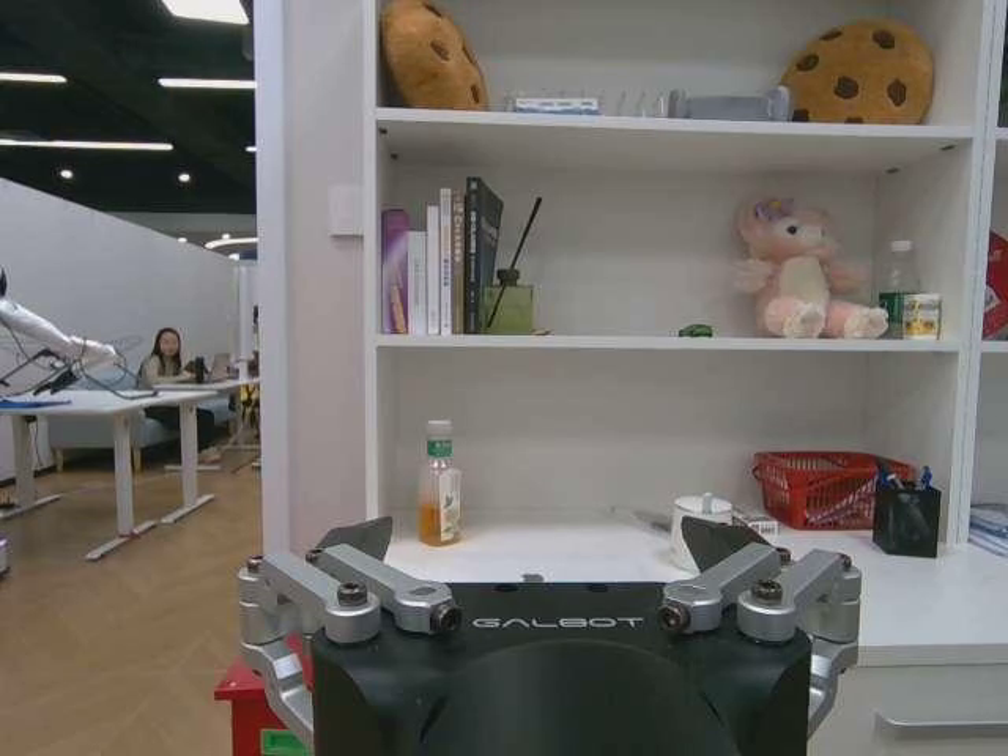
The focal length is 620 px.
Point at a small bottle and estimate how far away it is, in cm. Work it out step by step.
Pixel: (438, 476)
Endpoints: (440, 421), (440, 545)
Span in the image = 545 - 421 = 124 px
Physical span ≈ 20.2 cm
Distance from the camera = focal length · physical span / span in the image = 620 · 20.2 / 124 = 101.0 cm
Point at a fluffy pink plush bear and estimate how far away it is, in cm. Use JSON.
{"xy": [793, 274], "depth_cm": 112.2}
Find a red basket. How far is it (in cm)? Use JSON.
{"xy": [813, 489], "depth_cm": 108.6}
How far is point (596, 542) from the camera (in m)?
1.052
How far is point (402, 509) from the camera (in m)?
1.207
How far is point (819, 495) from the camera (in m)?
1.097
